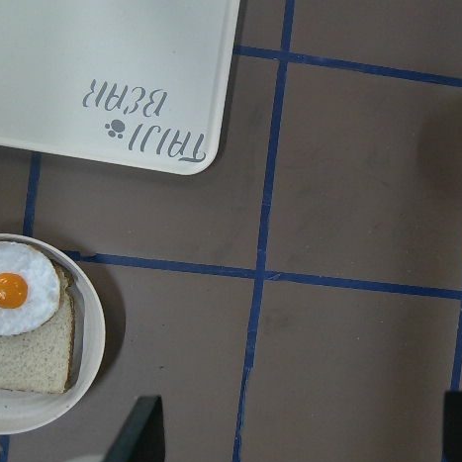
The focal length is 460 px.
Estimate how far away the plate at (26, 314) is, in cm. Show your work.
Real size ~ 19.6 cm
Opposite edges: (26, 236), (26, 430)
Size in the image = 430 - 236 = 194 px
Distance = focal length * real size / size in the image = 460 * 19.6 / 194 = 46.5 cm
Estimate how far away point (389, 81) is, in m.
0.509
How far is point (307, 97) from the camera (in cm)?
50.1
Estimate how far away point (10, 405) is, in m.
0.473
